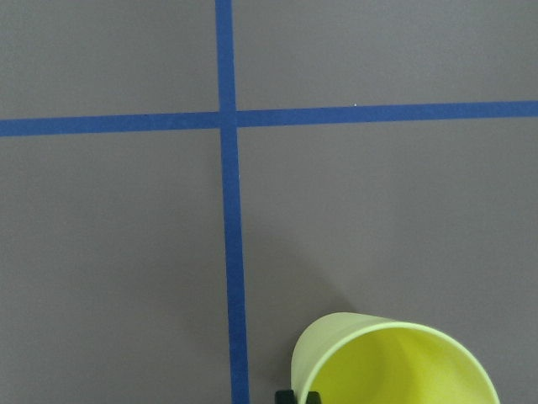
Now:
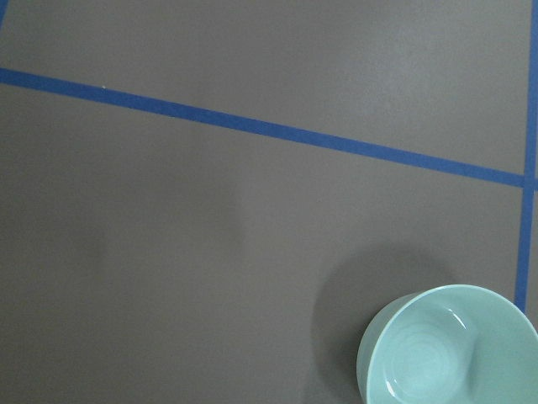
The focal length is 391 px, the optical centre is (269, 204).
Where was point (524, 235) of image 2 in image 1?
out of view
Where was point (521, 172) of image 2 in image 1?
out of view
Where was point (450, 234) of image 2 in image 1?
out of view
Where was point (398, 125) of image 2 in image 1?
out of view
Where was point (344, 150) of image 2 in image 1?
out of view
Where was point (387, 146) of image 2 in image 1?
out of view
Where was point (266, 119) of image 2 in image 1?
out of view
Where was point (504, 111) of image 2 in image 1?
out of view
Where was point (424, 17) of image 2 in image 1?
out of view
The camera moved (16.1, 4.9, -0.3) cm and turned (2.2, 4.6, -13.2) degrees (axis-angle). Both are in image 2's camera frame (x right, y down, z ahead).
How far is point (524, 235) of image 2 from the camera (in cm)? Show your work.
Same point in image 1: out of view, so can't triangulate
Depth by eye ≈ 28.3 cm
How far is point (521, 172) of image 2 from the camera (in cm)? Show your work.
Same point in image 1: out of view, so can't triangulate
Depth by eye ≈ 28.6 cm
